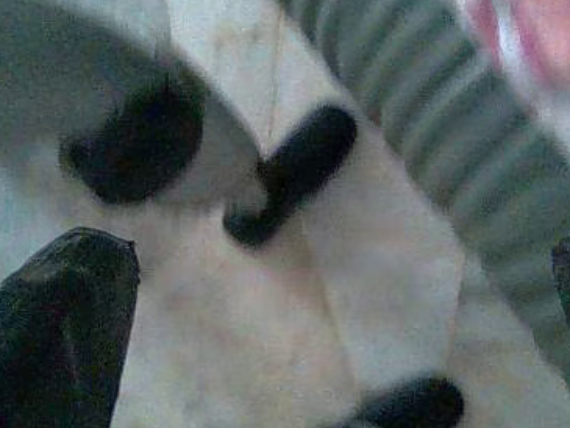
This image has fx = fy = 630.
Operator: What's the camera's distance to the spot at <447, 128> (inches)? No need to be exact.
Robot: about 9 in
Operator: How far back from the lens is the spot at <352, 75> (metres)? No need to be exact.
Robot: about 0.25 m
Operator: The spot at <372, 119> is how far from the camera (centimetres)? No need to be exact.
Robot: about 26 cm
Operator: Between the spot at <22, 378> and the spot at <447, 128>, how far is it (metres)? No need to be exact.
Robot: about 0.18 m
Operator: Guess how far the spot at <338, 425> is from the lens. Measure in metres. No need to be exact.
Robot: about 0.66 m
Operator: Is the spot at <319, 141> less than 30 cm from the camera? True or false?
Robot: false
